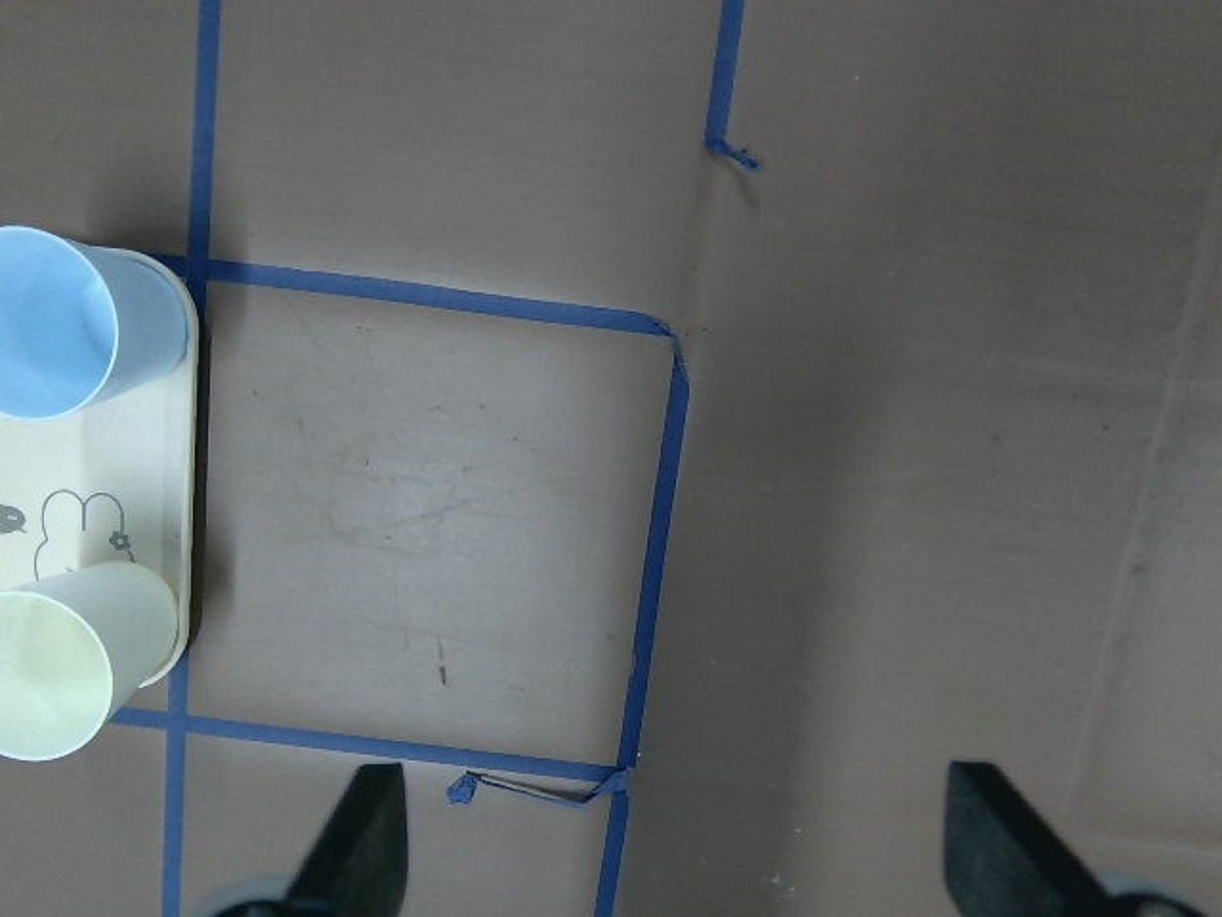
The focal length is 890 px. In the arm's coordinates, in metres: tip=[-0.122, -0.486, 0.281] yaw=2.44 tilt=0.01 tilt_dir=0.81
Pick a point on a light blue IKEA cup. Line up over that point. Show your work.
Light blue IKEA cup: pixel (90, 316)
Where the gripper would land: (645, 502)
Error right in the picture ~ -0.269 m
Error up in the picture ~ 0.100 m
Picture right, in the arm's axes = (cos(yaw), sin(yaw)) = (cos(2.44), sin(2.44)) = (-0.764, 0.645)
Picture up, in the arm's axes = (-sin(yaw), cos(yaw)) = (-0.645, -0.764)
Move = error right * picture right + error up * picture up = -0.269 * (-0.764, 0.645) + 0.100 * (-0.645, -0.764) = (0.141, -0.250) m
Target = tip + move = (-0.122, -0.486) + (0.141, -0.250) = (0.019, -0.736) m
Distance to move = sqrt(0.141**2 + (-0.250)**2) = 0.287 m
Lined up already (within 0.02 m)? 0.287 >= 0.02, so no
